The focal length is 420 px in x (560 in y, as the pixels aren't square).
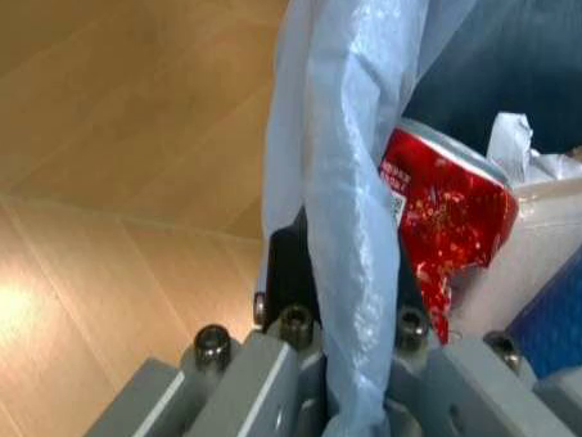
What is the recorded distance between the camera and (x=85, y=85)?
82.2 centimetres

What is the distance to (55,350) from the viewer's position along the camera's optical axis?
0.722m

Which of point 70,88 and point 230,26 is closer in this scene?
point 70,88

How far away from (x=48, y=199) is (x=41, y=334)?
7.13 inches

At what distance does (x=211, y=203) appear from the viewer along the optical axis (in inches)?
33.88

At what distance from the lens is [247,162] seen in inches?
35.46

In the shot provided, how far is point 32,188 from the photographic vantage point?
0.759 m

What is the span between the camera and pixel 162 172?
839 mm

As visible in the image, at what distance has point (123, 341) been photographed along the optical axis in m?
0.760

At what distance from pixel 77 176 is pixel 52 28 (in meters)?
0.233

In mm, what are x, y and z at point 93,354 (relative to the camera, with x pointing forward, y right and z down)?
(739, -349, 179)

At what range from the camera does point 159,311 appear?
0.790 metres

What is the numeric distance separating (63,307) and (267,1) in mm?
660

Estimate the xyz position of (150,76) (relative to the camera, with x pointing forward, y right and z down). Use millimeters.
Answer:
(868, -289, -221)

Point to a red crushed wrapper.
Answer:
(447, 210)

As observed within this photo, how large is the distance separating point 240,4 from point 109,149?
390mm

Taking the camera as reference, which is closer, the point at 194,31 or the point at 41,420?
the point at 41,420

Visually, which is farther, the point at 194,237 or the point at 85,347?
the point at 194,237
